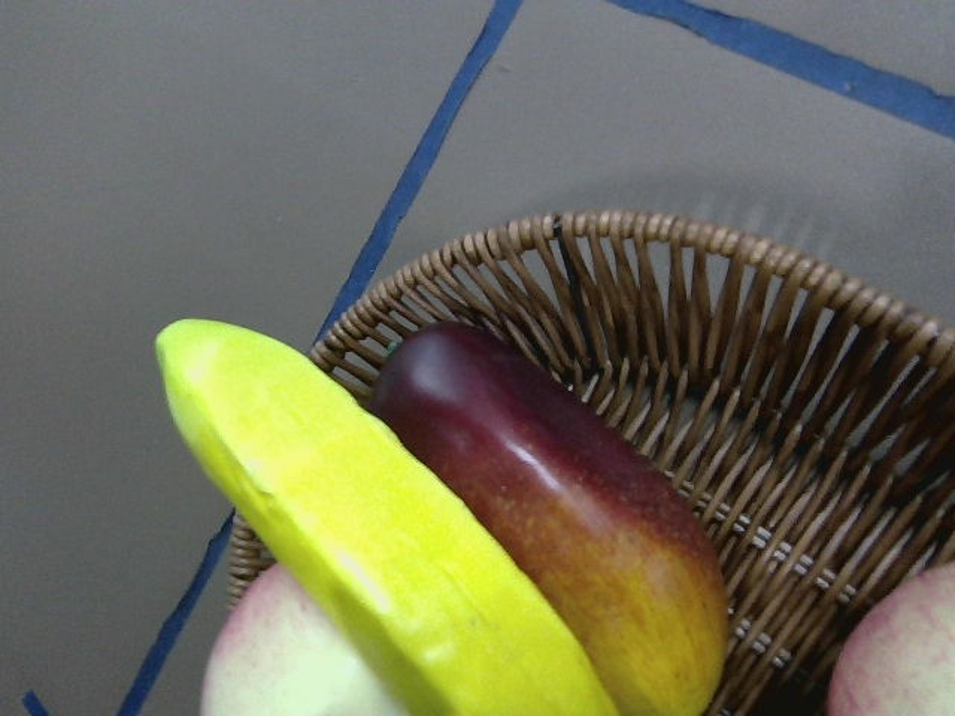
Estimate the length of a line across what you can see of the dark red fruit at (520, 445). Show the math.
True size ≈ 9.6 cm
Edge pixels: (424, 330), (671, 625)
Size in pixels = √((671 − 424)² + (625 − 330)²) = 385 px
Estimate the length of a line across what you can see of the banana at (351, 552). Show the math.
True size ≈ 3.6 cm
Edge pixels: (305, 591), (439, 481)
Size in pixels = √((439 − 305)² + (591 − 481)²) = 173 px
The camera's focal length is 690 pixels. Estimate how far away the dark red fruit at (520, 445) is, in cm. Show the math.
Depth = focal length × true size ÷ size in pixels = 690 × 9.6 ÷ 385 = 17.2 cm
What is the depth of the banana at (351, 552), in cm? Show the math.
Depth = focal length × true size ÷ size in pixels = 690 × 3.6 ÷ 173 = 14.4 cm
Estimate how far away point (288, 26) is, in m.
0.282
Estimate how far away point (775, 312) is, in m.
0.165
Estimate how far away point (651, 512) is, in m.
0.165
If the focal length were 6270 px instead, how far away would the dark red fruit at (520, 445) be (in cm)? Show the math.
Depth = focal length × true size ÷ size in pixels = 6270 × 9.6 ÷ 385 = 156.3 cm
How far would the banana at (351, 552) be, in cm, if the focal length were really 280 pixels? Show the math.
Depth = focal length × true size ÷ size in pixels = 280 × 3.6 ÷ 173 = 5.8 cm
